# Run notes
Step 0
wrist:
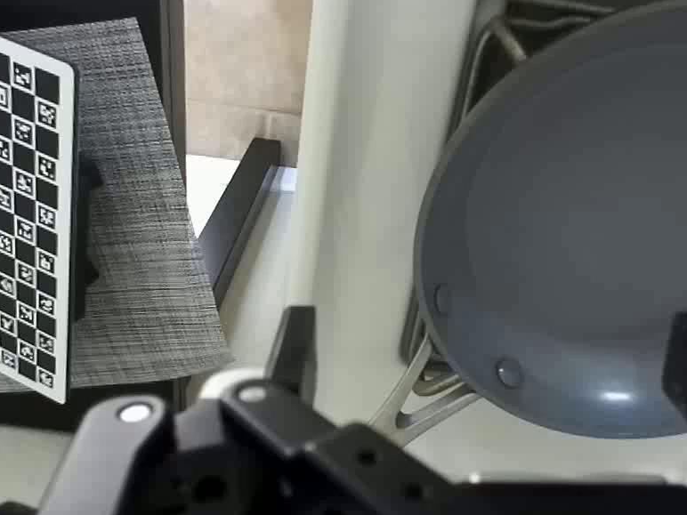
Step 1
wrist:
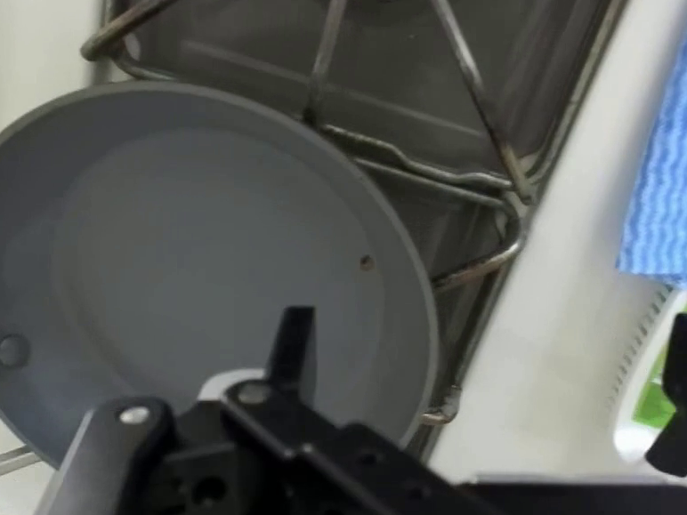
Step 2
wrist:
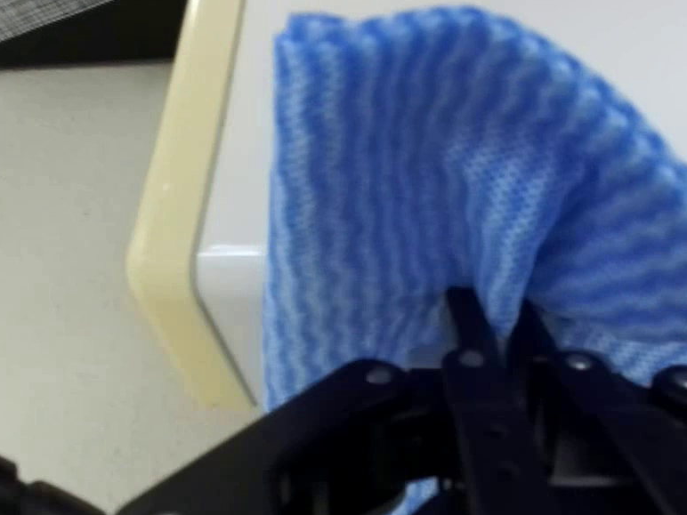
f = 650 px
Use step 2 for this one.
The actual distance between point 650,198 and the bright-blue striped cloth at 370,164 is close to 59 mm.
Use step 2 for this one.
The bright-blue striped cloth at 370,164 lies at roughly 141 mm from the camera.
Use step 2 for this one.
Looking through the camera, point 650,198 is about 135 mm away.
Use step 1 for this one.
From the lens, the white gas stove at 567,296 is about 326 mm away.
